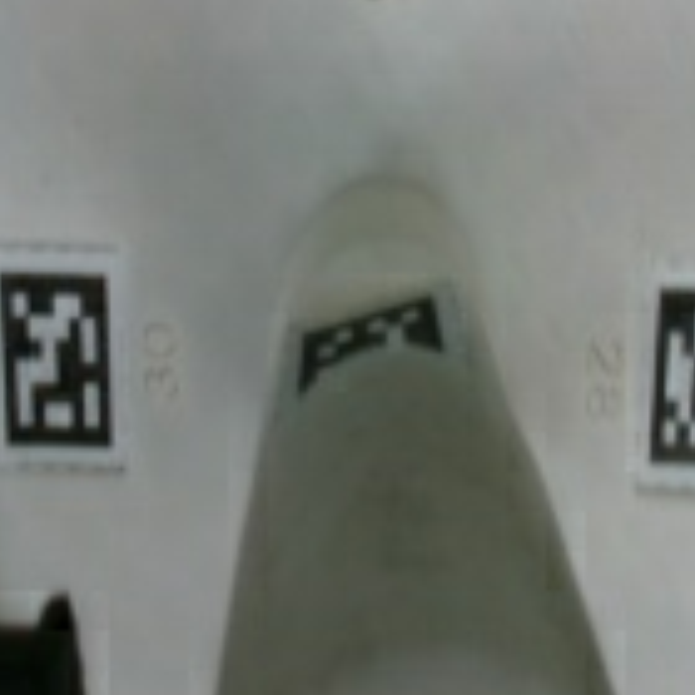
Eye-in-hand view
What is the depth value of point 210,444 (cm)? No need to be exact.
~15 cm
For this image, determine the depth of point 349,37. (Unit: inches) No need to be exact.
~6 in
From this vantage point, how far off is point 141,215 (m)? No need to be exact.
~0.15 m
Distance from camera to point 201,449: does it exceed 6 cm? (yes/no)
Yes
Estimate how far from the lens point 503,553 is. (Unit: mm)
~71 mm
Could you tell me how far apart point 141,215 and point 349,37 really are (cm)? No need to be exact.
~4 cm
